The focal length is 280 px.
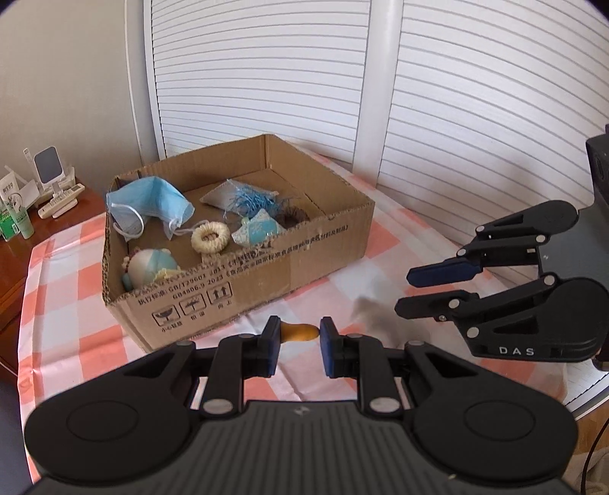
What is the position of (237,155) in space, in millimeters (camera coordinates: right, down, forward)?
(-100, -158, 422)

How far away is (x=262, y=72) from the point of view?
520 mm

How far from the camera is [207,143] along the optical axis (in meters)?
0.75

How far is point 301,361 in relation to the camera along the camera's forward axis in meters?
0.23

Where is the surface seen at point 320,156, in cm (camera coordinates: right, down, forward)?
(4.0, -19.6, 53.7)

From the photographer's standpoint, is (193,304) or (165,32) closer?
(193,304)

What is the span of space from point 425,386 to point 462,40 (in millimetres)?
436

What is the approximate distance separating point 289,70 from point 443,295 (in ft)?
1.72

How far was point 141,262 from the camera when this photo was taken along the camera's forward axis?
225 mm

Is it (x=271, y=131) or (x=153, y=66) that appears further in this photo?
(x=153, y=66)

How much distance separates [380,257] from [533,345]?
232mm

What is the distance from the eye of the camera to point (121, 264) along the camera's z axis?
24.9 centimetres

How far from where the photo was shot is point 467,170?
0.38m

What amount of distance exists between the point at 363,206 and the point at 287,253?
0.288 feet

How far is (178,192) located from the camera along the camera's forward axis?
318 mm

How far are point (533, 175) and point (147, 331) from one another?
527 mm

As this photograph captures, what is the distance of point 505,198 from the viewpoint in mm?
362

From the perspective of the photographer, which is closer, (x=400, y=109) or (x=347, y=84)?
(x=400, y=109)

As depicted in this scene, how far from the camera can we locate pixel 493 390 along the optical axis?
0.06 m

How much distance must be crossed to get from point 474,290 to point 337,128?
1.276 feet

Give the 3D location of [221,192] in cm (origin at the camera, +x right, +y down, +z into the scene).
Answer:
(-10.9, -8.9, 37.7)

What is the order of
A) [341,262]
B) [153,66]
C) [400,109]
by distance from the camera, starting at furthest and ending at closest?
[153,66] > [400,109] > [341,262]

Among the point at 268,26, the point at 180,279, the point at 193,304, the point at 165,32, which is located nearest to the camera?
the point at 180,279
